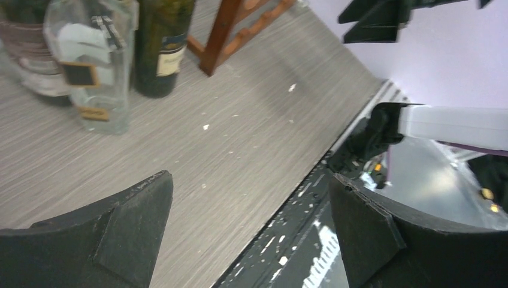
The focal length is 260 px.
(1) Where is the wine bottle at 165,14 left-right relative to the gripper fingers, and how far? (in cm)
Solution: 10.0 cm left
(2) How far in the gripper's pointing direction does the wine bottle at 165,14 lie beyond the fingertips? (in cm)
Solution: approximately 22.3 cm
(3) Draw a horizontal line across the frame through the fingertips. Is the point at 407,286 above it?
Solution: no
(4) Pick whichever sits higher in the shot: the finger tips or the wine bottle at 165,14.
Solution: the wine bottle at 165,14
